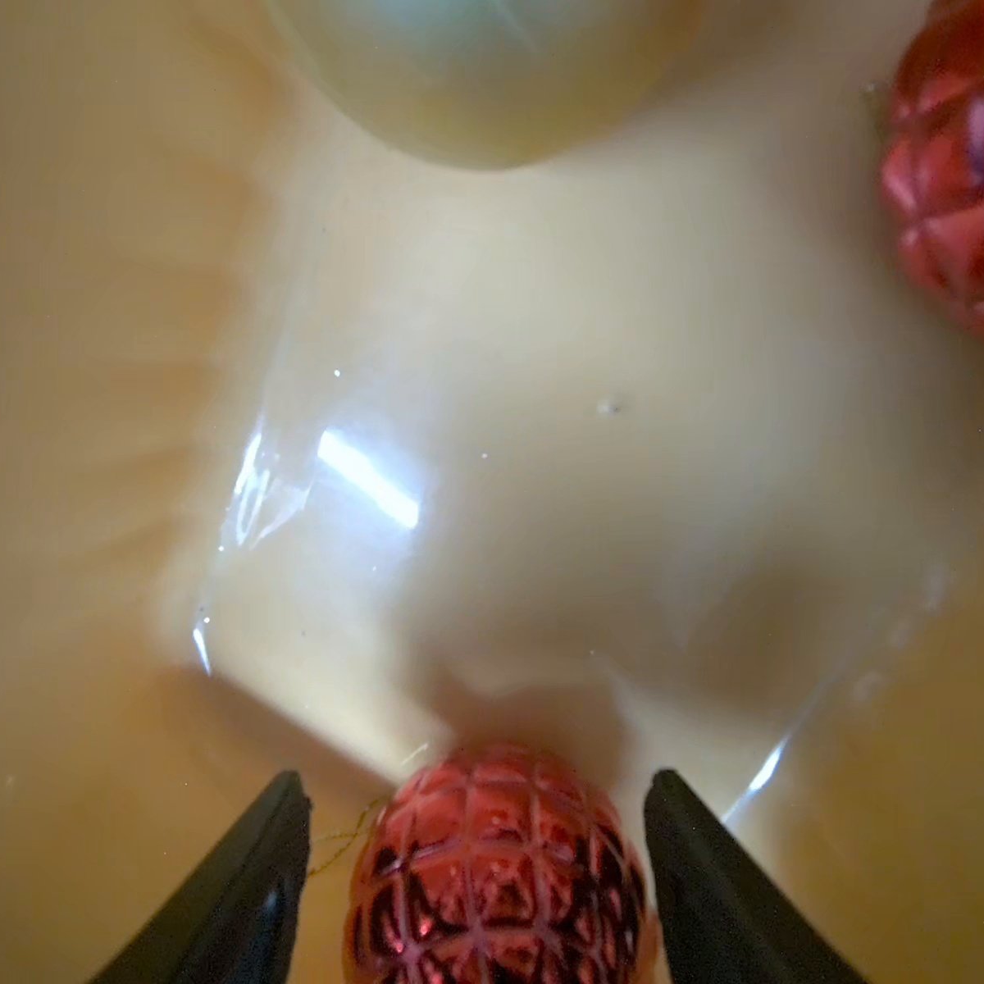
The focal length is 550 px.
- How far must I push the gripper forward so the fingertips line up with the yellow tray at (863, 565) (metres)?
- ~0.025 m
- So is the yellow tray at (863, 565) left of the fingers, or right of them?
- right
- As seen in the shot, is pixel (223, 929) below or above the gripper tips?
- below
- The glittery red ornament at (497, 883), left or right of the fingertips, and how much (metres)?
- right by 0.003 m
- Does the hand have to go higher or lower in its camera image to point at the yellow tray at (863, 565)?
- up
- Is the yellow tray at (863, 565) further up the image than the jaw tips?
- yes
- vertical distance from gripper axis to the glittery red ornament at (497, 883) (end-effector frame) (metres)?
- down by 0.003 m
